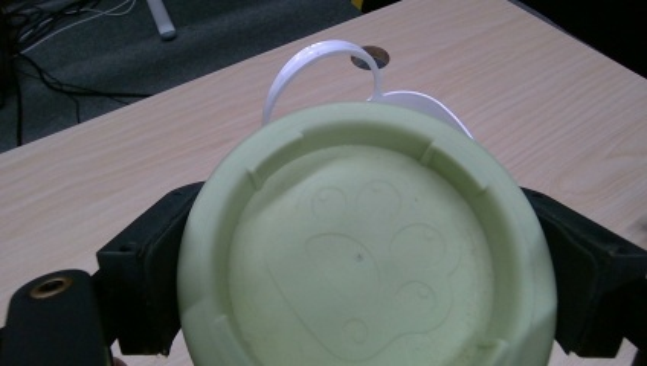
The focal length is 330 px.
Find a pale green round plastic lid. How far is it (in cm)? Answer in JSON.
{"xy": [365, 258], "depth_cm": 7.1}
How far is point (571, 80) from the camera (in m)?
0.394
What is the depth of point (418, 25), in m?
0.461
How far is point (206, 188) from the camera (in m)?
0.072
